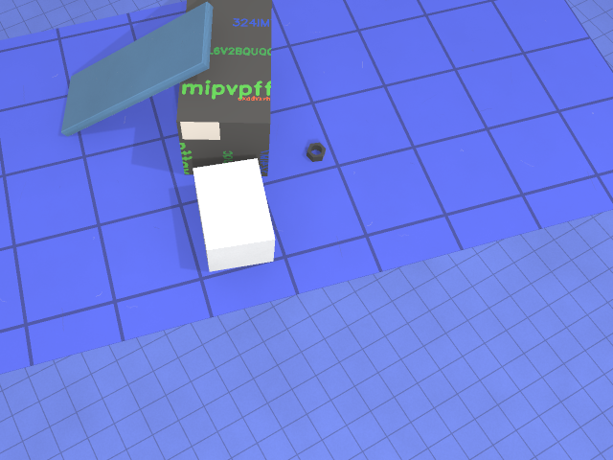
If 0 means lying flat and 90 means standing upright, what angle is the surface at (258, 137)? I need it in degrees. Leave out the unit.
90

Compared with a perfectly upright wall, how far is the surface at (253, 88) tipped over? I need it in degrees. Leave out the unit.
90

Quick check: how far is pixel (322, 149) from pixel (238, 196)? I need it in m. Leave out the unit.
0.068

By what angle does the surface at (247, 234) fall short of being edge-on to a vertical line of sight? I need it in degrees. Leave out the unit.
90

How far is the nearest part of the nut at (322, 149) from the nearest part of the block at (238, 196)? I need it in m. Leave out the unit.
0.035

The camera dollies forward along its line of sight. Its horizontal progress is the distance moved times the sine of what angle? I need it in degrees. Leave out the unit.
27

